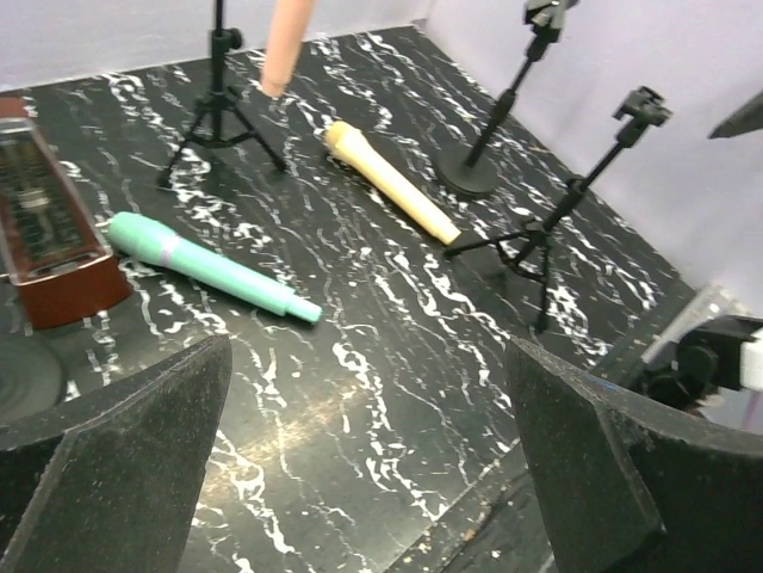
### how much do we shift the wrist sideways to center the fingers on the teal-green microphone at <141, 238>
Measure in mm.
236 mm to the left

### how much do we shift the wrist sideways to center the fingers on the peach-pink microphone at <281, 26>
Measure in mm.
87 mm to the left

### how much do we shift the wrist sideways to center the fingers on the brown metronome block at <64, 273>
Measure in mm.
271 mm to the left

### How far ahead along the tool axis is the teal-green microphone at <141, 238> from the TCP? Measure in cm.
about 26.4 cm

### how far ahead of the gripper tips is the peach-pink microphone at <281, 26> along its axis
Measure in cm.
about 39.8 cm

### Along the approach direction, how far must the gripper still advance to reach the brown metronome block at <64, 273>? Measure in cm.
about 19.0 cm

